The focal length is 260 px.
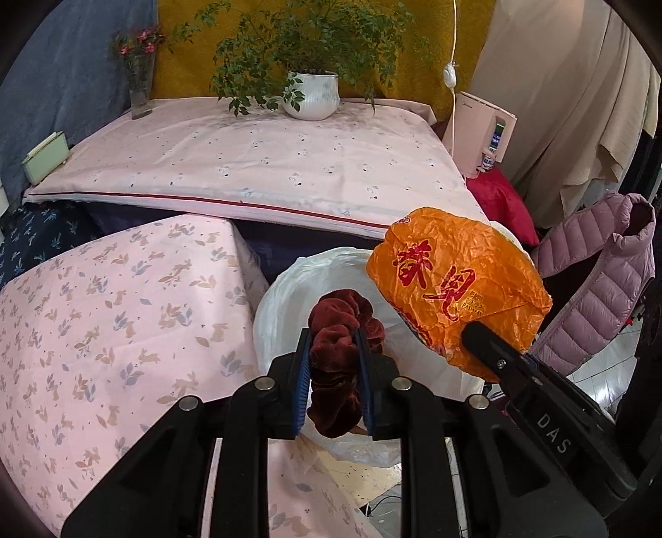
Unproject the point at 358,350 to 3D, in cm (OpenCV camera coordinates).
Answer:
(1.1, 3.4, 10.0)

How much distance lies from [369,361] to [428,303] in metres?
0.083

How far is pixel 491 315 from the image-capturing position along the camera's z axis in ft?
0.424

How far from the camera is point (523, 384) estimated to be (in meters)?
0.077

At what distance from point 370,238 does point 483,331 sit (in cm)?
25.2

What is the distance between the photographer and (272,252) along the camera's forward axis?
45.8 cm

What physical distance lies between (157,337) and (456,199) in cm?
51.1

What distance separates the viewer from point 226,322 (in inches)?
9.92

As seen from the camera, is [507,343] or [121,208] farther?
[121,208]

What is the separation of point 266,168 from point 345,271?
229mm

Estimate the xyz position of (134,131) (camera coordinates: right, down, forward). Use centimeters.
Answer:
(-64.5, -44.5, 55.0)

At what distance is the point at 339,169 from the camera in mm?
432

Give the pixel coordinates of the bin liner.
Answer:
(281, 298)

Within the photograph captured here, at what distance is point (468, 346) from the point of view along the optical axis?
0.428 feet

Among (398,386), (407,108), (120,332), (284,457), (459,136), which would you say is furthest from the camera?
(407,108)

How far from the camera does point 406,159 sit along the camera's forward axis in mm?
513

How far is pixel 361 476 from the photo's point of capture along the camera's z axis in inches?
13.22

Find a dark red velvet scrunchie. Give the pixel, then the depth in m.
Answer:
(339, 331), 0.108 m

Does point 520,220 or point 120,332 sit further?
point 520,220
